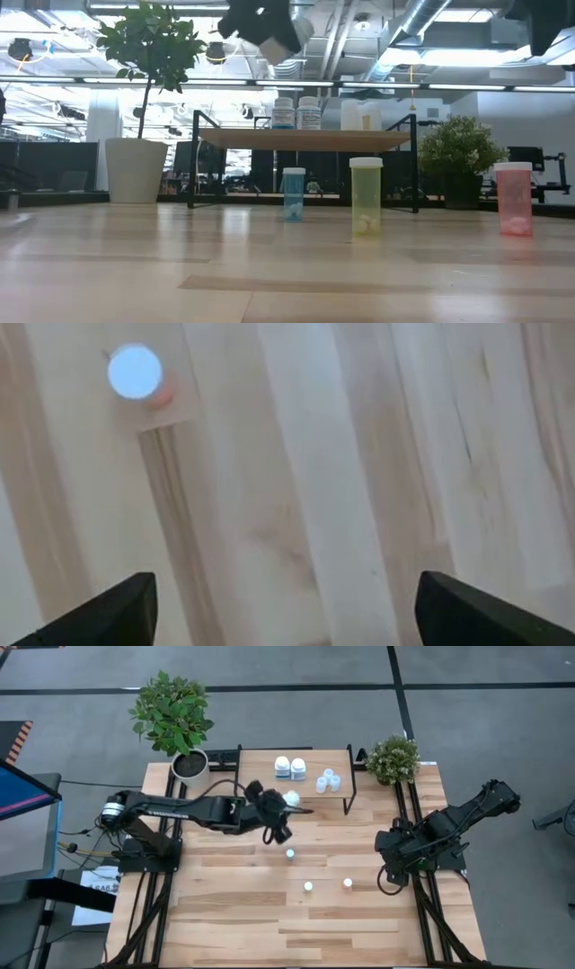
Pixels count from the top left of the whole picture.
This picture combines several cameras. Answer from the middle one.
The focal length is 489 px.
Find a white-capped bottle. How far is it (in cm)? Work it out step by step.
Position in the image: (134, 374)
Edge pixels: (122, 396), (158, 360)
Span in pixels = sqrt((158 - 122)**2 + (396 - 360)**2) = 51 px
Actual span ~ 2.5 cm
Depth = focal length * actual span / span in pixels = 489 * 2.5 / 51 = 24.0 cm
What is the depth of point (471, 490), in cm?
30.8
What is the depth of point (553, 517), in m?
0.310
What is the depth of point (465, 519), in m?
0.310
